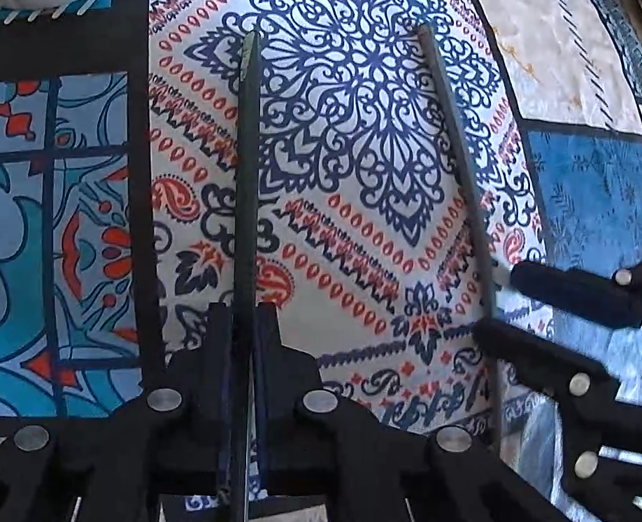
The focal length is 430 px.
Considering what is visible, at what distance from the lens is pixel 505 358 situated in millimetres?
152

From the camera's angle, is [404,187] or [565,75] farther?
[565,75]

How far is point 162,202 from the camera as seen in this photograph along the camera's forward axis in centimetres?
12.6

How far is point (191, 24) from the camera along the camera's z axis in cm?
13.8

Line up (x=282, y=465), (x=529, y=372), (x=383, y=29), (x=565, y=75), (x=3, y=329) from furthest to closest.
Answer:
1. (x=565, y=75)
2. (x=383, y=29)
3. (x=529, y=372)
4. (x=3, y=329)
5. (x=282, y=465)

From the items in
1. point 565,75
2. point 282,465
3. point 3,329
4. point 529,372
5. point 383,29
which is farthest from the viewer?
point 565,75

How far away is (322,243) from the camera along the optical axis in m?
0.145

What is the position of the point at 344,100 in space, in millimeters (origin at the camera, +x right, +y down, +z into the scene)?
(10, -60, 155)

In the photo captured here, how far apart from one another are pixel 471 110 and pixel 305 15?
3.33 inches

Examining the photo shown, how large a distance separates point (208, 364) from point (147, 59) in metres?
0.108

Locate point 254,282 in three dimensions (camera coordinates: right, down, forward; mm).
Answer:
(-21, 7, 134)

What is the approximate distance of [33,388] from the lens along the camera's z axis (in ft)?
0.347

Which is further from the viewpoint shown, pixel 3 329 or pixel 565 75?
pixel 565 75

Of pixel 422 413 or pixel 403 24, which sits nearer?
pixel 422 413

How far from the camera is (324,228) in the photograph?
0.146m

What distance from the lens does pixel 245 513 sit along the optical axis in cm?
12.3

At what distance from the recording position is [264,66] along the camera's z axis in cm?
14.6

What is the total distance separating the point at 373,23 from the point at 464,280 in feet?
0.378

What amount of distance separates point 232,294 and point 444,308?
80 millimetres

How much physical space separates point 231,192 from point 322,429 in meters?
0.085

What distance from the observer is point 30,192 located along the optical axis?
0.112 metres

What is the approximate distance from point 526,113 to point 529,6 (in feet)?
0.304

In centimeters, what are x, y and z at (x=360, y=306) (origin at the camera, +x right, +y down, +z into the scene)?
(1.4, 1.6, 14.7)
